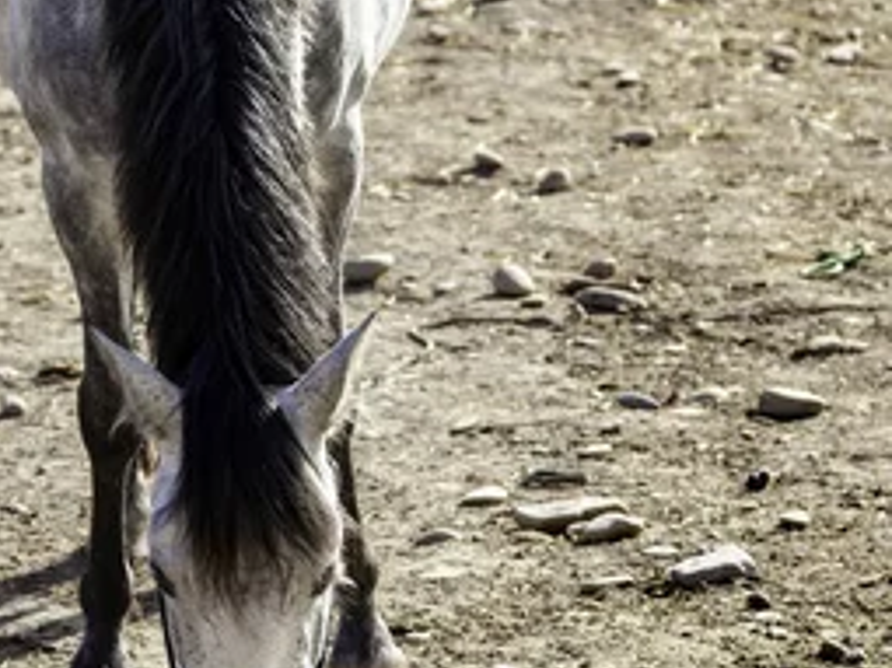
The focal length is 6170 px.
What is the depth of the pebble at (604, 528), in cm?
1360.2
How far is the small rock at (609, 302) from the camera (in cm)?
1589.1
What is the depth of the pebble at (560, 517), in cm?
1375.8
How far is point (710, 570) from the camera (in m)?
13.133
